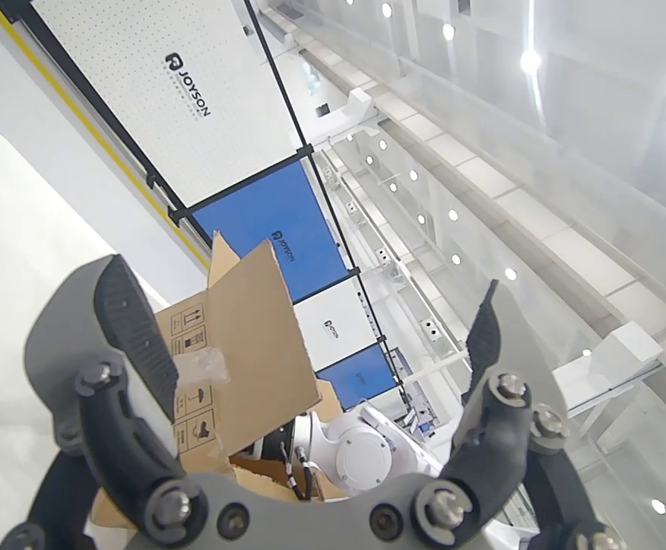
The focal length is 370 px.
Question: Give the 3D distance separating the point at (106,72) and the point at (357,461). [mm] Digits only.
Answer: 2486

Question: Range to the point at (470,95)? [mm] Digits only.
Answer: 6093

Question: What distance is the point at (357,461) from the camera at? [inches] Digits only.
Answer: 18.1

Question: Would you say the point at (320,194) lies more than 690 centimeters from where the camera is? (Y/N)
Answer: N

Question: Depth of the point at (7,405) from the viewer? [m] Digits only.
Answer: 0.315

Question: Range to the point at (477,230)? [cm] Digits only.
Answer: 682.9

